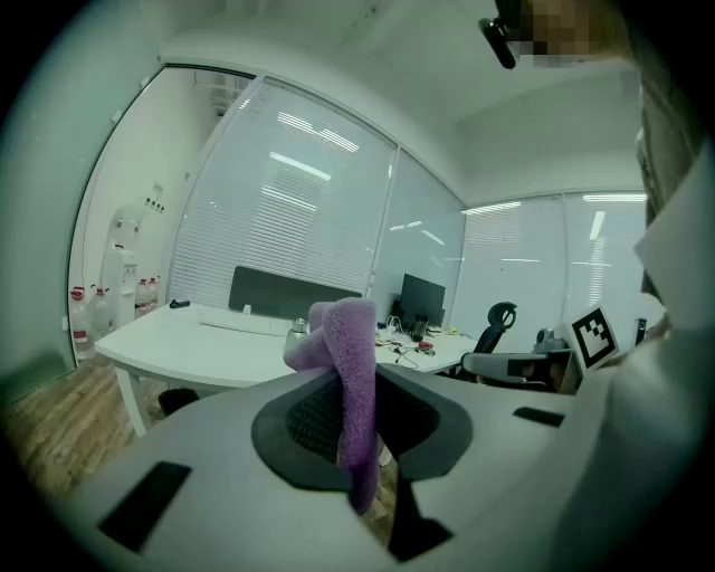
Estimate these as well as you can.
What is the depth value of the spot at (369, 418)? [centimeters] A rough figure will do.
9 cm

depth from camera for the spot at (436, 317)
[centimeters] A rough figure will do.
146 cm

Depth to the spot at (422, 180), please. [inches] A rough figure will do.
57 in

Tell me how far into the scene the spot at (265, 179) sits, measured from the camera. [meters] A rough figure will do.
0.80 m

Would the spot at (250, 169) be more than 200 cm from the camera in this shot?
no

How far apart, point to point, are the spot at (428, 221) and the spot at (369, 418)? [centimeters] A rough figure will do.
172 cm

